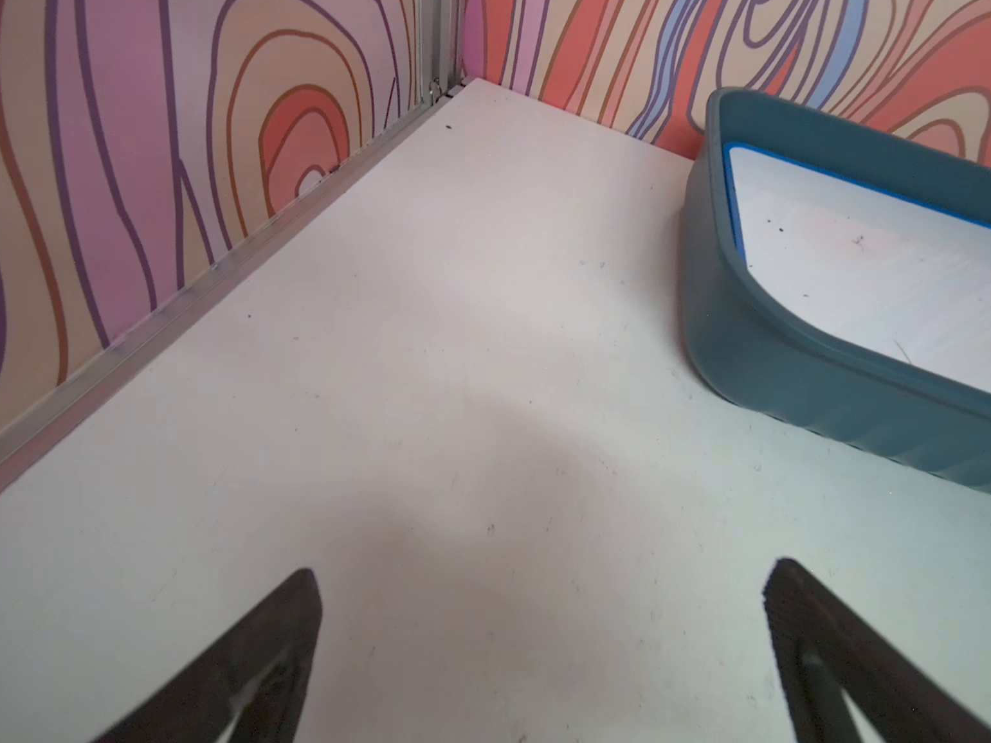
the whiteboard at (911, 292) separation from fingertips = 301 millimeters
